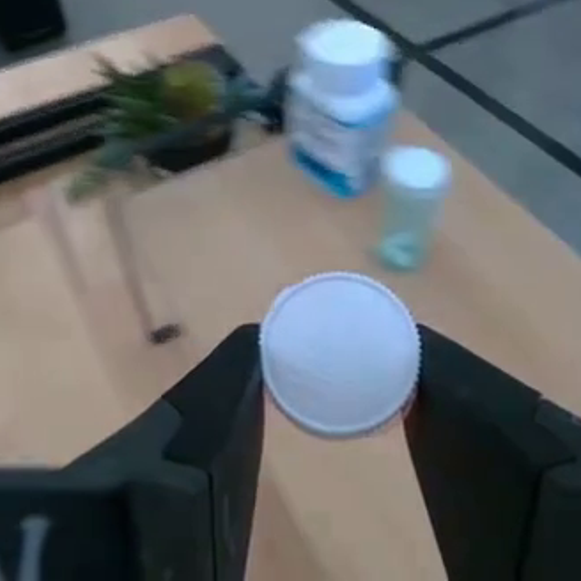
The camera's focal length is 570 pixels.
(1) How wide is the small white-capped bottle at column 342, row 92 where the fingers would close on it (inches)? Answer in JSON.
Solution: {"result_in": 2.3}
(2) Looking at the white cap at column 339, row 339, how wide is it (inches)? Answer in JSON.
Solution: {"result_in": 1.0}
(3) Along whichever side is longest, how long is the small white-capped bottle at column 342, row 92 (inches)? Answer in JSON.
Solution: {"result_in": 3.6}
